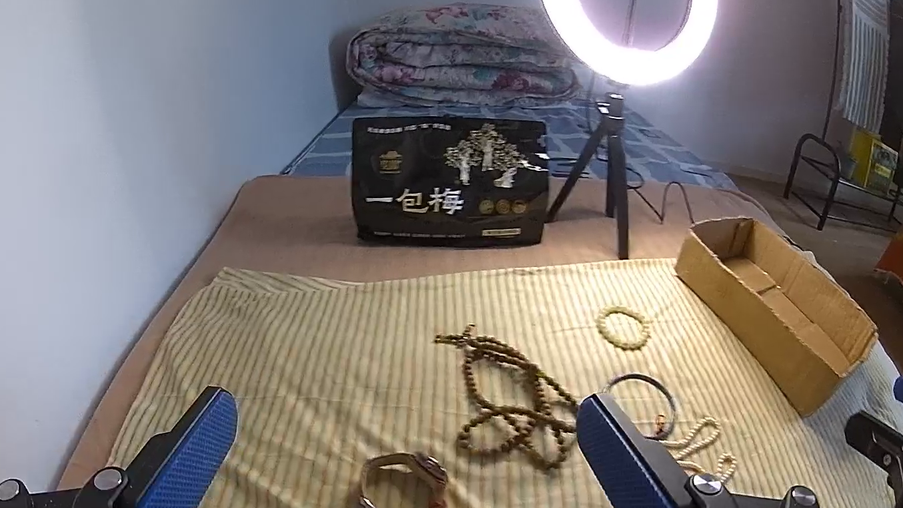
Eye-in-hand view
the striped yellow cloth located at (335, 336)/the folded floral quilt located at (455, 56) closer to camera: striped yellow cloth
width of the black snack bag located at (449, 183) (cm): 16
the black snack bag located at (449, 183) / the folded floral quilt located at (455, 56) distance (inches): 32
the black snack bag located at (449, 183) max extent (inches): 9
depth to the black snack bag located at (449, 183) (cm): 47
